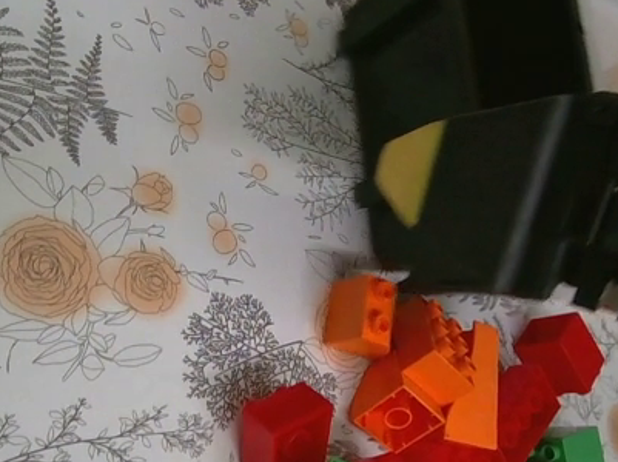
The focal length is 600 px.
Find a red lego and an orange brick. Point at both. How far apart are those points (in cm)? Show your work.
Red lego: pixel (288, 424), depth ≈ 23.3 cm
Orange brick: pixel (364, 301), depth ≈ 28.2 cm
Difference across the image ≈ 6.0 cm
Depth difference = 28.2 − 23.3 = 4.9 cm
Straight-line distance = √(difference across the image² + depth difference²) = √(6.0² + 4.9²) = 7.7 cm
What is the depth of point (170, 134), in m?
0.268
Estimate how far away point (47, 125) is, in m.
0.238
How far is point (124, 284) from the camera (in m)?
0.243
